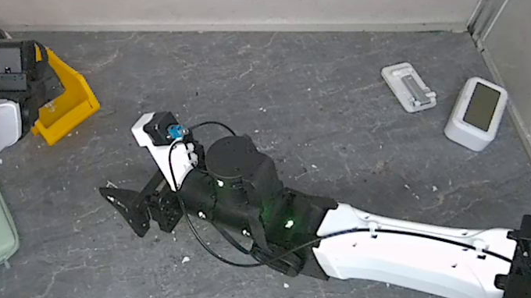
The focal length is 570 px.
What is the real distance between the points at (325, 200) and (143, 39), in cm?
68.7
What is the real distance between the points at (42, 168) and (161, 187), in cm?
41.4
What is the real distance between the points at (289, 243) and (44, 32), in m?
0.811
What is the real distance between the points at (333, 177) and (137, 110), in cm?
38.2
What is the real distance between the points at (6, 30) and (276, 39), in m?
0.586
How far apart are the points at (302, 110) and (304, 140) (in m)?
0.070
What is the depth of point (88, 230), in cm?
94.0
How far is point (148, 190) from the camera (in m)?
0.669
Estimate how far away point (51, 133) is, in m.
1.025
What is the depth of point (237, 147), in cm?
60.9
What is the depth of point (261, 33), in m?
1.236
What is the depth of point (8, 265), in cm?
88.9
